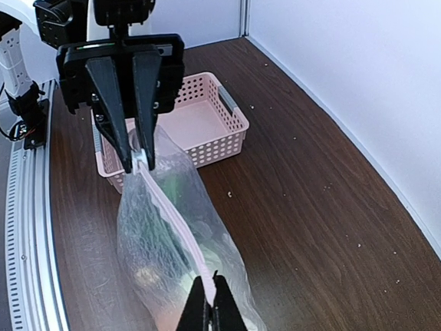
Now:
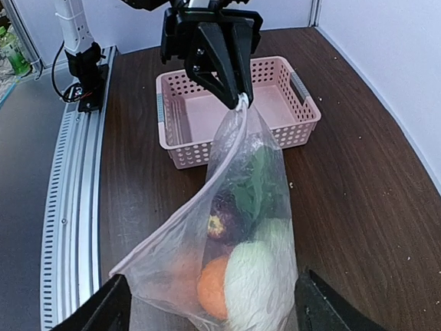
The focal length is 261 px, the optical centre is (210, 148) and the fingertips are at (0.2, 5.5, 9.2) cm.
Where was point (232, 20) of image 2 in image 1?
[133, 50]
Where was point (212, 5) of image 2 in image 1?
[113, 34]
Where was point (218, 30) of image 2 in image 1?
[112, 66]
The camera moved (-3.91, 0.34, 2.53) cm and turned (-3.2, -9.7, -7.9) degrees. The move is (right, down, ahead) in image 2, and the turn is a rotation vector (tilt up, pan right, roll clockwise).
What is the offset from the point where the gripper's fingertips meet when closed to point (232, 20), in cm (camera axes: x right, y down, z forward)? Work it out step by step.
Same point in image 1: (133, 50)
Lens distortion: too large to triangulate
Estimated depth ≈ 22.8 cm
Right of the camera ≈ 2.1 cm
Down from the camera ≈ -12.2 cm
From the fingertips = (right, down, depth) − fingertips = (2.1, -12.2, 22.8) − (0.2, 5.5, 9.2) = (1.9, -17.7, 13.6) cm
Between the fingers? no
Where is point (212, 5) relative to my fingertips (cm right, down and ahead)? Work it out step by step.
Same point in image 1: (113, 34)
Lens distortion: too large to triangulate
Estimated depth ≈ 23.3 cm
Right of the camera ≈ 0.3 cm
Down from the camera ≈ -14.1 cm
From the fingertips = (right, down, depth) − fingertips = (0.3, -14.1, 23.3) − (0.2, 5.5, 9.2) = (0.1, -19.6, 14.1) cm
Between the fingers? no
